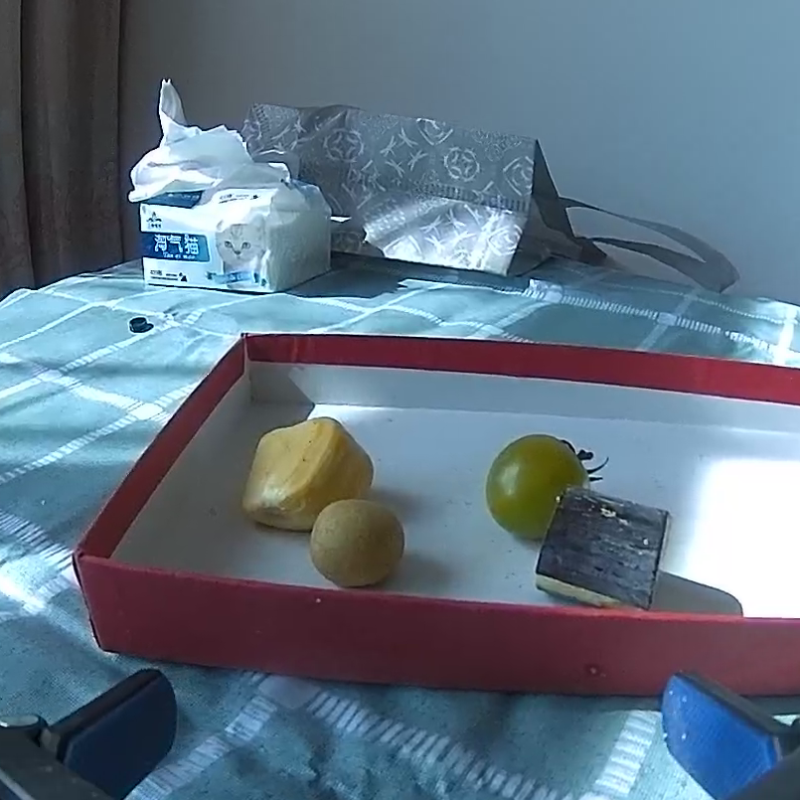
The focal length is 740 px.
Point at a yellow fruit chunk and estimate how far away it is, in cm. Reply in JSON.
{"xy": [303, 468], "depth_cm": 24.7}
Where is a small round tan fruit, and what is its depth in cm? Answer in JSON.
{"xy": [358, 540], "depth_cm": 22.0}
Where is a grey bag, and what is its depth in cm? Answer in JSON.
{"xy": [419, 190], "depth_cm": 58.9}
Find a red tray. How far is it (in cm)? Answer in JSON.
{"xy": [761, 463], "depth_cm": 31.8}
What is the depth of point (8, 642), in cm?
20.0
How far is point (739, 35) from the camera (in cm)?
63.3
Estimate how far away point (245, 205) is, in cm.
51.6
